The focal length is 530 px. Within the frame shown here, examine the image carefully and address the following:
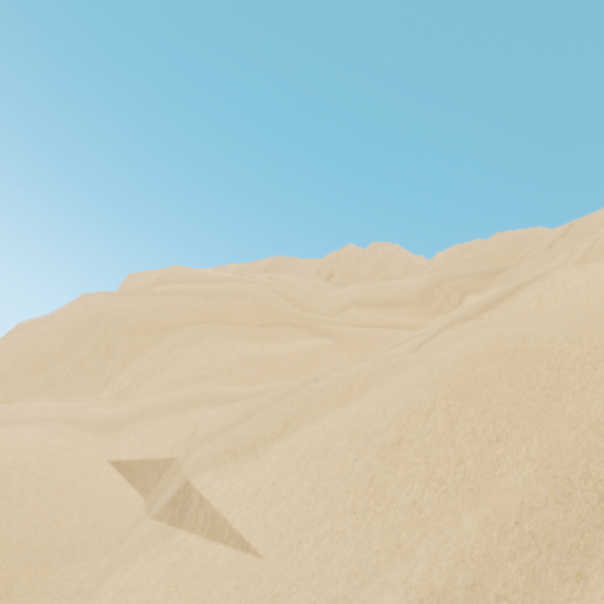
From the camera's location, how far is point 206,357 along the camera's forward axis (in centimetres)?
522

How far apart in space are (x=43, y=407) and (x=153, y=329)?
159 cm

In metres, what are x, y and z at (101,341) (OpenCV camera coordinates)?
(-2.36, 0.49, 6.02)

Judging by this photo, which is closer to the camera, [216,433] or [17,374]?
[216,433]

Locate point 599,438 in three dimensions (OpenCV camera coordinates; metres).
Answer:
(0.96, 0.45, 1.71)

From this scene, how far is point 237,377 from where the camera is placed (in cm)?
491

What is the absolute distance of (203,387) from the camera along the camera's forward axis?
4564 mm

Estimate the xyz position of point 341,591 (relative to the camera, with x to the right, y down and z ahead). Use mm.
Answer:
(124, 919, 1565)

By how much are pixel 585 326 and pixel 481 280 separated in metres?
4.97

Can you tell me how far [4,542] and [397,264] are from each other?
2510cm

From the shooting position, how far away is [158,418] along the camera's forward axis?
157 inches

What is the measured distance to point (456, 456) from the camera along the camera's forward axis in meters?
1.90

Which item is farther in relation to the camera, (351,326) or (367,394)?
(351,326)

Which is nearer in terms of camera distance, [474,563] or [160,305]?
[474,563]

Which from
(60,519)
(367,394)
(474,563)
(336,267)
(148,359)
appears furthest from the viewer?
(336,267)

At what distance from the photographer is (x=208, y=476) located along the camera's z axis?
99.4 inches

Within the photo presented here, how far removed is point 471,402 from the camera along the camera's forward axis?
2.11 meters

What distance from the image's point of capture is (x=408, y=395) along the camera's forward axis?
238cm

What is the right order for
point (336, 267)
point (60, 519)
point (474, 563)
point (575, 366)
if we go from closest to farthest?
point (474, 563) → point (575, 366) → point (60, 519) → point (336, 267)

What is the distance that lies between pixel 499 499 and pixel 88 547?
7.59 feet

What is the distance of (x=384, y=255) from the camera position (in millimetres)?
27547

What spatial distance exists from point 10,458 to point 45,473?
295mm

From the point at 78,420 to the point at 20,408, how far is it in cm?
79
